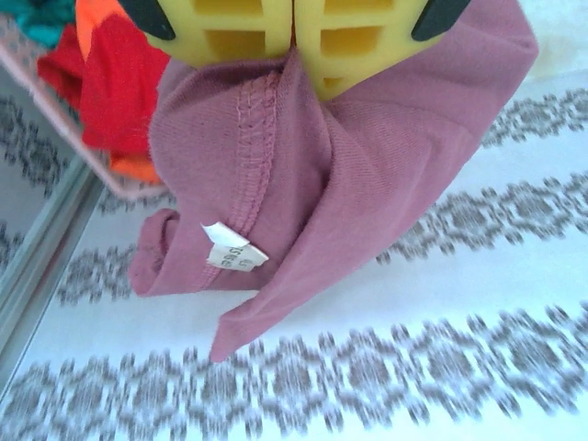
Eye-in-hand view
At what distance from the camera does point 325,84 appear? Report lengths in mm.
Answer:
81
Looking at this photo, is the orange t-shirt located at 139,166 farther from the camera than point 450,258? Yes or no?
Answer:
yes
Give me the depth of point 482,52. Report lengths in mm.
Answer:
113
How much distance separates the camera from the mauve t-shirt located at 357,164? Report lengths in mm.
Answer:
88
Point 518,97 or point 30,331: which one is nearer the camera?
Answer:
point 30,331
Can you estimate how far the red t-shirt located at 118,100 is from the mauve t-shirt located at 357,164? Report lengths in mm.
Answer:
304
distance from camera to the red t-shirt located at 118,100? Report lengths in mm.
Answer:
321
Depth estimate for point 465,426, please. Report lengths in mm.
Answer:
238
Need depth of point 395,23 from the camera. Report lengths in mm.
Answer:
59
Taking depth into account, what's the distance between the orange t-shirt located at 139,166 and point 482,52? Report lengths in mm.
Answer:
347
